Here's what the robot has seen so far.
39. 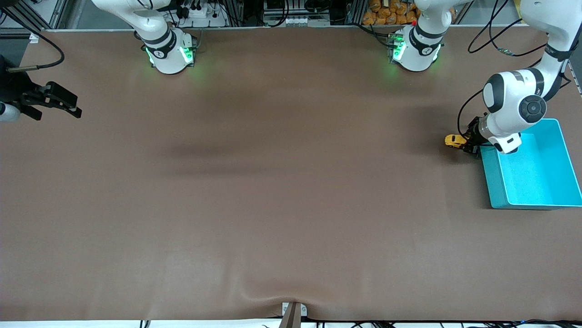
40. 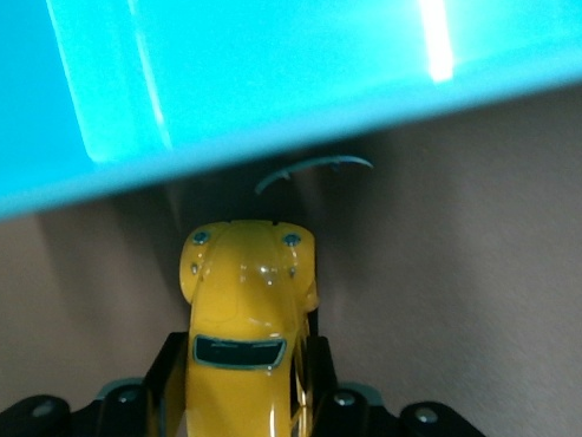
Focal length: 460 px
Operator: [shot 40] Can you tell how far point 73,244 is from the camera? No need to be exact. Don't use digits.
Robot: nineteen centimetres
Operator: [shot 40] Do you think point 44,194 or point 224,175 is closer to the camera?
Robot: point 44,194
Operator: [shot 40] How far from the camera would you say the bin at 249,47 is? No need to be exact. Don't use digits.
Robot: sixteen centimetres
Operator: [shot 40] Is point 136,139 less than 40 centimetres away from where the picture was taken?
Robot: yes
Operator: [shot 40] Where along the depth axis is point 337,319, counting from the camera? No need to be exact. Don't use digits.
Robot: seventeen centimetres
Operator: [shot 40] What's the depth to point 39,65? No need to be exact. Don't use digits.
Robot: sixteen centimetres
